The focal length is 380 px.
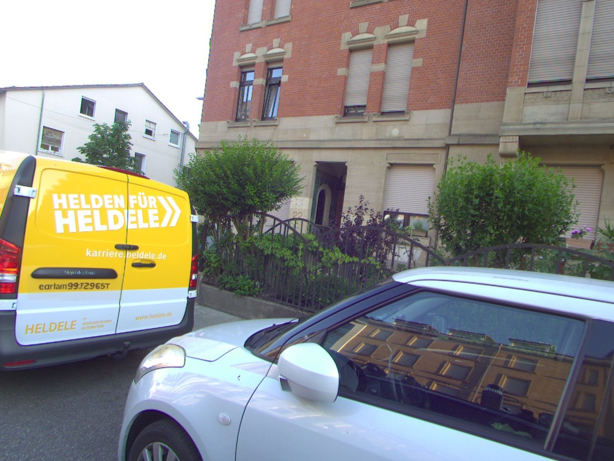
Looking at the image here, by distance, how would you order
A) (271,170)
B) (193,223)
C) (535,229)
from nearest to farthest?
1. (193,223)
2. (535,229)
3. (271,170)

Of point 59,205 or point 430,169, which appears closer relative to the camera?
point 59,205

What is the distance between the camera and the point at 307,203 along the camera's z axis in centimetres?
1292

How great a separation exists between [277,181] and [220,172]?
0.92 metres

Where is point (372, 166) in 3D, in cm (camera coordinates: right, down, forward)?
(203, -190, 1172)

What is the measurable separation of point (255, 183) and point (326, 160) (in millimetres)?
6974

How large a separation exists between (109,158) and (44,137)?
193 inches

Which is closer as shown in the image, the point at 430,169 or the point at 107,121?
the point at 430,169

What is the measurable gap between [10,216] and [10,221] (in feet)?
0.14

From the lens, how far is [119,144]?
2696 centimetres

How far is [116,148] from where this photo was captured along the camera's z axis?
1059 inches

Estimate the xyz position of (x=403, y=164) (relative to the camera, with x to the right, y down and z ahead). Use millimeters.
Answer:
(2914, -1890, 11328)

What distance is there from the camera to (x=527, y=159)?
4382mm

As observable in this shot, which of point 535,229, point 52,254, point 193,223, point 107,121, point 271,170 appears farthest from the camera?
point 107,121

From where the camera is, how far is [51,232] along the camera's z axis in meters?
2.89

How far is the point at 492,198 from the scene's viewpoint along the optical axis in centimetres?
440

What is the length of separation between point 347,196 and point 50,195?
384 inches

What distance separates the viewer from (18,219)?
272 centimetres

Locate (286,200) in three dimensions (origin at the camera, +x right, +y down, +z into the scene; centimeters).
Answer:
(-35, -51, 686)

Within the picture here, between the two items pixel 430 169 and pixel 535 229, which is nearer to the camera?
pixel 535 229

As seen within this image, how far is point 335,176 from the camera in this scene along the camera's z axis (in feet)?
47.3

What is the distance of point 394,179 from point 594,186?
4.99 metres

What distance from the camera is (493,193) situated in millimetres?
4369
